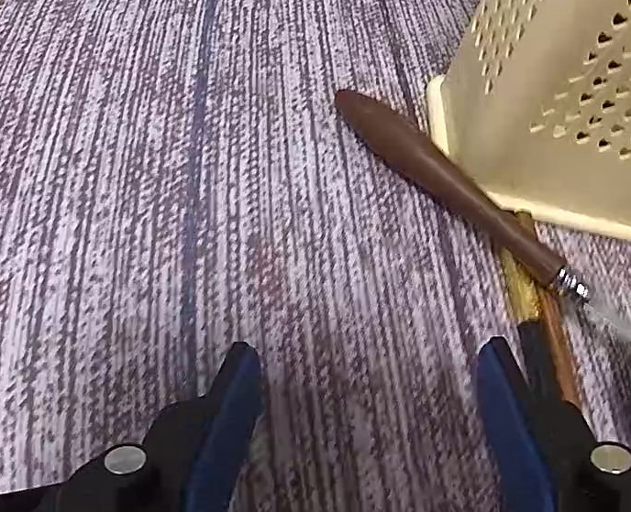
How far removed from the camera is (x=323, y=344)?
14.3 cm

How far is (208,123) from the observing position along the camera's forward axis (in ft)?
0.56

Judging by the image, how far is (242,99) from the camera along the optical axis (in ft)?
0.59

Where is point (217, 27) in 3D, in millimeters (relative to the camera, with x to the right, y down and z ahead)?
(-38, -85, 197)

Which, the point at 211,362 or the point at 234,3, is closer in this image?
the point at 211,362

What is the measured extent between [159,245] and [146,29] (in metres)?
0.09

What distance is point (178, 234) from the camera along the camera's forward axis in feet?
0.49

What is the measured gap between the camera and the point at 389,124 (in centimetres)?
17.5

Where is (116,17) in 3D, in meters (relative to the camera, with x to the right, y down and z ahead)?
(-0.075, -0.085, 0.185)

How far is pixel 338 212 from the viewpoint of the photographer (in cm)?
16.6

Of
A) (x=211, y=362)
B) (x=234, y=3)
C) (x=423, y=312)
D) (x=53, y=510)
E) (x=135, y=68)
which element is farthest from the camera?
(x=234, y=3)

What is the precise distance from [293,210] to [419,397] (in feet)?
0.21

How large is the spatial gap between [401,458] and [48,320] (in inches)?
3.63

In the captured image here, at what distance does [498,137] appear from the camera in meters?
0.16

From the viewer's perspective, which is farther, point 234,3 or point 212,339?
point 234,3

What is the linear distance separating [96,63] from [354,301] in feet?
0.38

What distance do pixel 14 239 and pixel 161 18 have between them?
0.10 meters

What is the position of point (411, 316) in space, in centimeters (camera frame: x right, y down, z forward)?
(2.6, 1.7, 15.4)

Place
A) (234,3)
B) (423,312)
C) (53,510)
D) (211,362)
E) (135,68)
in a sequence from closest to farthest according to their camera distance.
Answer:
(53,510) → (211,362) → (423,312) → (135,68) → (234,3)

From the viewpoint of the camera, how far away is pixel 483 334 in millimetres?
156

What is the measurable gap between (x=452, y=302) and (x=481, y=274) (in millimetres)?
16

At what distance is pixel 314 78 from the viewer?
0.19 m

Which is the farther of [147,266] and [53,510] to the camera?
[147,266]
